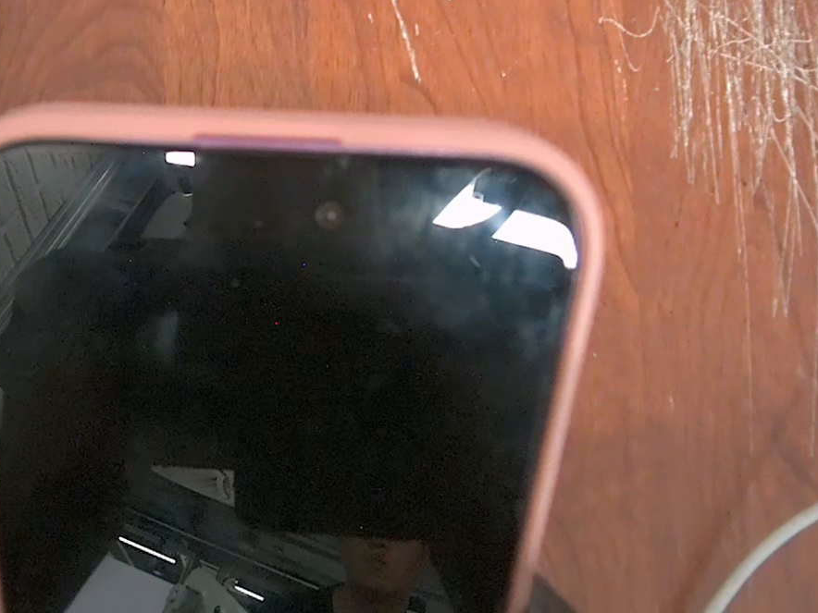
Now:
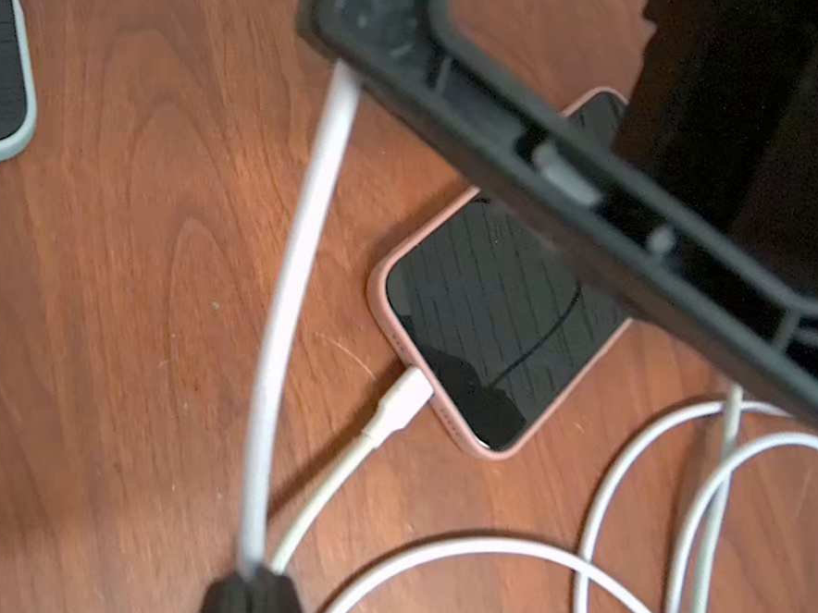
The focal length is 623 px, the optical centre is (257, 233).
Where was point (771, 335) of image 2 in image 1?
moved
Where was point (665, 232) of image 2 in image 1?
moved
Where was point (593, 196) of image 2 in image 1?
moved
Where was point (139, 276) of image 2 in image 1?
hidden
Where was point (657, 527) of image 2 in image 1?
out of view
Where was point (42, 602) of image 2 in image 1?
out of view
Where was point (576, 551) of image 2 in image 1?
out of view
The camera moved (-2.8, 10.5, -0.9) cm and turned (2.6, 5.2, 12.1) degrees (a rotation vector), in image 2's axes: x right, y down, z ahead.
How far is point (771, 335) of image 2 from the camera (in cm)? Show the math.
Match in image 1: it moved, so can't triangulate
Depth by eye ~ 7.5 cm
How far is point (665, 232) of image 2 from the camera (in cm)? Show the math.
Match in image 1: it moved, so can't triangulate
Depth by eye ~ 7.6 cm
